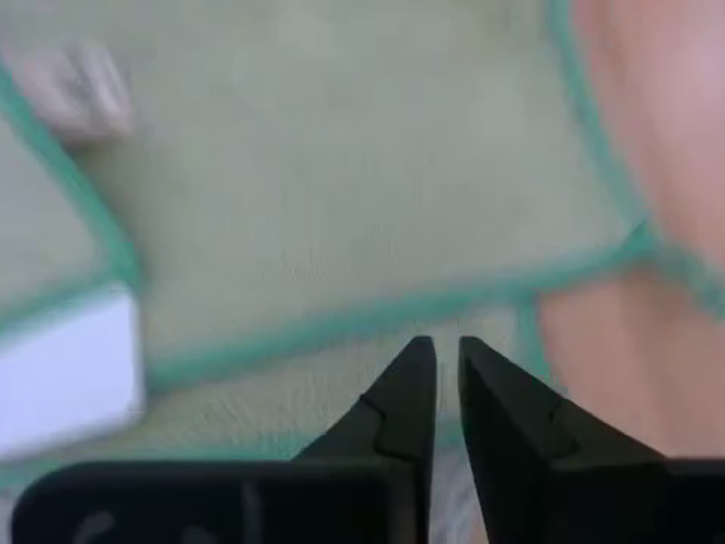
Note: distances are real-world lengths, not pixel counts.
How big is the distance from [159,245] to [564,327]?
110mm

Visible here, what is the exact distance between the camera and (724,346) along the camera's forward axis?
0.418 ft

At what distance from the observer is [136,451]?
0.391 ft

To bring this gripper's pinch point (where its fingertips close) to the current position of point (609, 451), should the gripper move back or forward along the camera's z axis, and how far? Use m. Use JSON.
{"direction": "back", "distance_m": 0.052}

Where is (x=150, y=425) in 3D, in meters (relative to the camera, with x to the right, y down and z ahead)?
(-0.051, 0.037, 0.121)

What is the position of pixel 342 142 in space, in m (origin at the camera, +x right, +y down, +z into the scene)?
(-0.006, -0.037, 0.142)

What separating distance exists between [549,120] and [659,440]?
97mm

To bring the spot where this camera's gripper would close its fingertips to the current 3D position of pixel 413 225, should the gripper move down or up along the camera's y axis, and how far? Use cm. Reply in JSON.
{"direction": "up", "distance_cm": 3.3}

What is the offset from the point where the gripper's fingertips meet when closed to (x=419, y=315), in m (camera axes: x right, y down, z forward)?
(-0.004, -0.009, 0.020)

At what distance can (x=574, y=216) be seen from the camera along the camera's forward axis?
136 millimetres

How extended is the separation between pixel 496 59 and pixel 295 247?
0.284 ft

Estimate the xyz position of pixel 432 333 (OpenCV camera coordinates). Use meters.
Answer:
(0.019, 0.016, 0.127)

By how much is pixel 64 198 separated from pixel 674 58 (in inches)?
7.44

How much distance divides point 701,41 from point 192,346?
18.7 cm

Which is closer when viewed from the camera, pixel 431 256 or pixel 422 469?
pixel 422 469

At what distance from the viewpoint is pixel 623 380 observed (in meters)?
0.125

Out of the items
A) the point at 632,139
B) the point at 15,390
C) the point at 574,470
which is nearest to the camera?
the point at 574,470

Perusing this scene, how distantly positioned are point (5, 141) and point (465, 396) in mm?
136

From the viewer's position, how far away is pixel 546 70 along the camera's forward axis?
151 millimetres

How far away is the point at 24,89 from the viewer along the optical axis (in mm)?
141

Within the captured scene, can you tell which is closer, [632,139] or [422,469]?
[422,469]

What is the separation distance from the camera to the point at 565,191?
0.139 m

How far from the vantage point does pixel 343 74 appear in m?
0.148

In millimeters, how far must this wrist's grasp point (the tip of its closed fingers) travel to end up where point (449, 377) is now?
18

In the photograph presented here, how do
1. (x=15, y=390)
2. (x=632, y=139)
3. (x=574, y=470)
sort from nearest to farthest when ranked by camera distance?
(x=574, y=470) → (x=15, y=390) → (x=632, y=139)

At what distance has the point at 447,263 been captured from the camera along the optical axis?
13.2 centimetres
